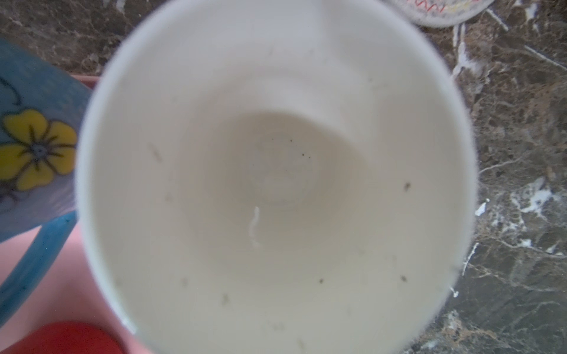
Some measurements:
Relative to the camera, the spot at pixel x=304, y=320 sits at a depth of 6.6 centimetres.
Going straight from the spot at pixel x=61, y=313 to the spot at pixel x=304, y=320 covers 18.9 centimetres.
In camera coordinates, the spot at pixel x=83, y=253 has a depth of 14.0 centimetres.
The estimated depth of the spot at pixel x=497, y=295 from the camera is 16.3 centimetres.
The spot at pixel x=61, y=313 appears at a camera distance of 14.3 centimetres.
The spot at pixel x=500, y=212 and the spot at pixel x=507, y=188 are 1.8 centimetres apart.
The estimated distance from the spot at pixel x=497, y=295 to the spot at pixel x=83, y=253 is 32.0 centimetres.
